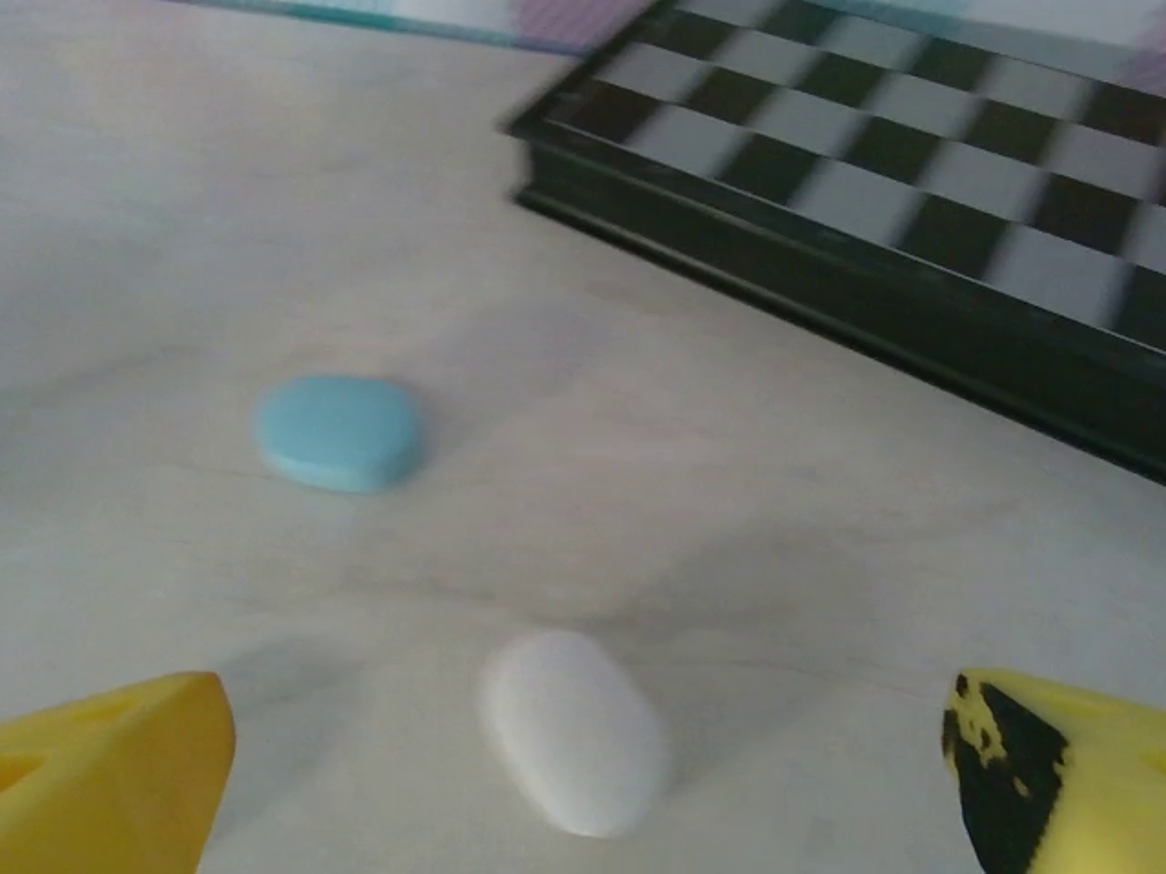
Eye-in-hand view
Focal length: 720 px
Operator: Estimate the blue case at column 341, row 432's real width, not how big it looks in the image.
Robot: Width-wise, the blue case at column 341, row 432 comes in at 4.4 cm.
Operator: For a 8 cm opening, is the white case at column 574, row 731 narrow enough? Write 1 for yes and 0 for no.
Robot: 1
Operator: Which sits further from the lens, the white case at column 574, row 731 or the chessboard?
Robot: Of the two, the chessboard and the white case at column 574, row 731, the farther is the chessboard.
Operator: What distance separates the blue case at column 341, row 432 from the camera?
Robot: The depth of the blue case at column 341, row 432 is 25.8 cm.
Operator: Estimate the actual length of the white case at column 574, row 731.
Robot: End to end, the white case at column 574, row 731 spans about 6.0 cm.
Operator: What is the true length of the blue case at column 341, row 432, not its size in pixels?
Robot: From one end to the other, the blue case at column 341, row 432 is roughly 6.2 cm.
